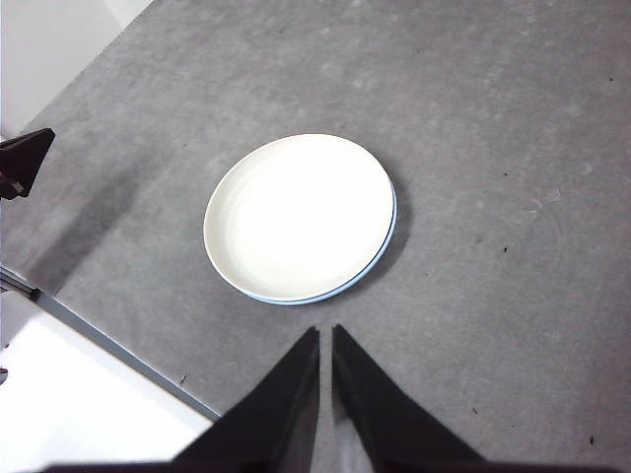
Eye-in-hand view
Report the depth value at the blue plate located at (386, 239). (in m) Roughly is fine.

0.42

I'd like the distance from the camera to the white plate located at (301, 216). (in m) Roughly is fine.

0.48

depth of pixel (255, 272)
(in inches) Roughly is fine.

18

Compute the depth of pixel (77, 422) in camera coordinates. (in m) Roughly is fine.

0.44

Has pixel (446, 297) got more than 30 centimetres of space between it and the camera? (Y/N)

Y.

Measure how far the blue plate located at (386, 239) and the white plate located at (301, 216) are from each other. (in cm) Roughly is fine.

11

